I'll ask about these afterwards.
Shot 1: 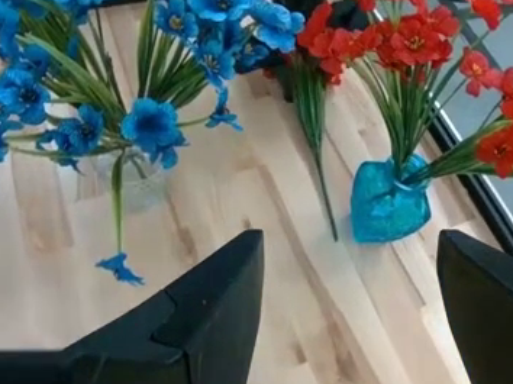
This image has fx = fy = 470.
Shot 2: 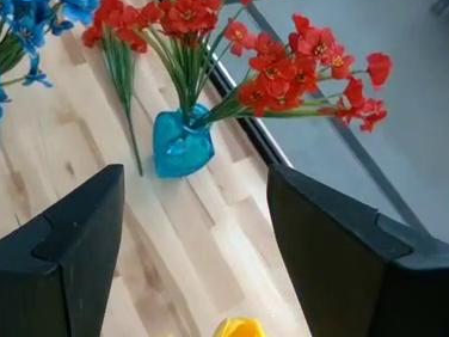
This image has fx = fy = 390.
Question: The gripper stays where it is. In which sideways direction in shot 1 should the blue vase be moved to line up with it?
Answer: Left

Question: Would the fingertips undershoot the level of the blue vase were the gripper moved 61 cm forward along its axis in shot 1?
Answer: No

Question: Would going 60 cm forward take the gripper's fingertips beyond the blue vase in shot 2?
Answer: Yes

